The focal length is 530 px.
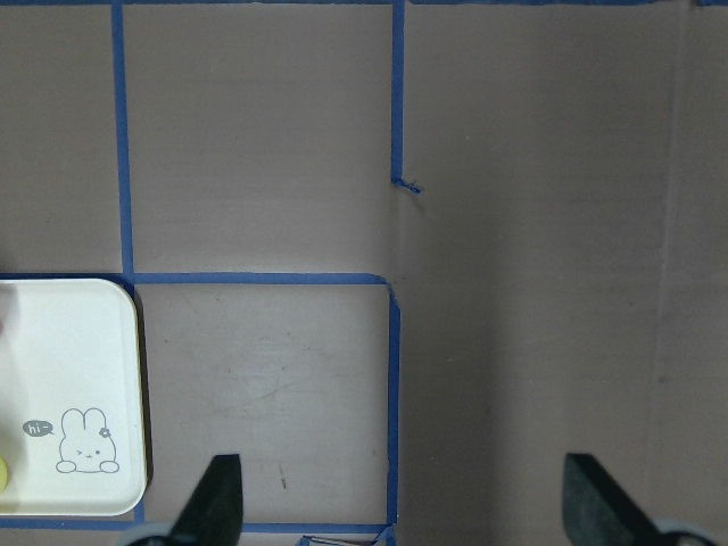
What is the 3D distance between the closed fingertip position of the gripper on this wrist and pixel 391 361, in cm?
32.2

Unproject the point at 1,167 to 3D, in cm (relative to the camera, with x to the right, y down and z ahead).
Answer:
(-32.3, -9.5, 46.5)

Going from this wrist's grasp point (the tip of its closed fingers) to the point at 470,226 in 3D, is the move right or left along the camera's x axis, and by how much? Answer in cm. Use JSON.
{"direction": "right", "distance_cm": 7.9}

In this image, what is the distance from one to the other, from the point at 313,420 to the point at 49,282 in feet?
0.881

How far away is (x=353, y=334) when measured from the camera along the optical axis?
479 millimetres

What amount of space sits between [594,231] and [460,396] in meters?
0.190

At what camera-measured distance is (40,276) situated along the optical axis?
0.476 metres

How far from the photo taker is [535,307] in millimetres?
475

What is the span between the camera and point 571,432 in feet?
1.601

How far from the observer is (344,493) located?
49.6cm

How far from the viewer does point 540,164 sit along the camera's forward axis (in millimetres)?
460

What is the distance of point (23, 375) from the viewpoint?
1.589 ft

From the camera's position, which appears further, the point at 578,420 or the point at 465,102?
the point at 578,420

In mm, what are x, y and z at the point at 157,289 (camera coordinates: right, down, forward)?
(-189, 13, 476)

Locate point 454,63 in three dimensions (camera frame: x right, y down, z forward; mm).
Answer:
(75, -182, 451)

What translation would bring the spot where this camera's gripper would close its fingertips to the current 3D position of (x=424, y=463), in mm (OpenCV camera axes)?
(42, 118, 332)

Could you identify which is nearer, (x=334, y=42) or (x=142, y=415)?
(x=334, y=42)

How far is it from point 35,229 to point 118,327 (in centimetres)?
11.4

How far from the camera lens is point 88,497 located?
49.7cm

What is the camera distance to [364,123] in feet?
1.501

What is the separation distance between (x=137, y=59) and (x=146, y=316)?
0.225 m

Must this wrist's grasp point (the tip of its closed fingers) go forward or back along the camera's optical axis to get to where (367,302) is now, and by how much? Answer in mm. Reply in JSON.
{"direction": "forward", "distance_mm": 315}

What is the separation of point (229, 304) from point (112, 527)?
247 mm

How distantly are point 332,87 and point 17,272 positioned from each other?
328 mm
